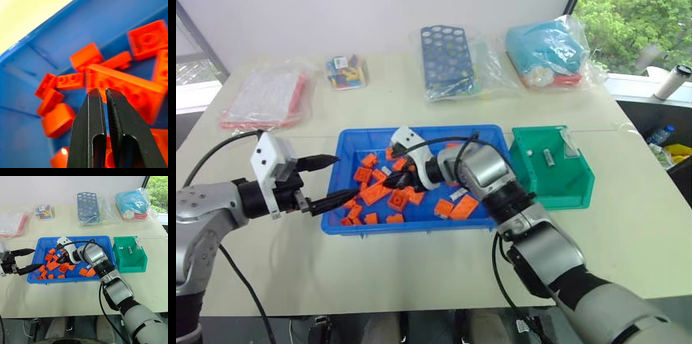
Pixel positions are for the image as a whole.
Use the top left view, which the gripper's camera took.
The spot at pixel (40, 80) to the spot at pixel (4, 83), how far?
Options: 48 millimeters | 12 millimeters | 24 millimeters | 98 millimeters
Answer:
48 millimeters
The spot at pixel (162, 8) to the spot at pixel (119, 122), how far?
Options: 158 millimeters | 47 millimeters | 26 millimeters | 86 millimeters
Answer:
158 millimeters
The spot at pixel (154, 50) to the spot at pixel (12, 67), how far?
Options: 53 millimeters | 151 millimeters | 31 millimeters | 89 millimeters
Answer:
151 millimeters
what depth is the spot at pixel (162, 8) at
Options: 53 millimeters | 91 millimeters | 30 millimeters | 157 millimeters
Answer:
157 millimeters
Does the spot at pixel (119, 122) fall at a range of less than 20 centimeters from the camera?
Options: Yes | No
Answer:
Yes
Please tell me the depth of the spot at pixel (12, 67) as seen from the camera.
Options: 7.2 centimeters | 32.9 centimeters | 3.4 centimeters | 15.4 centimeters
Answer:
15.4 centimeters
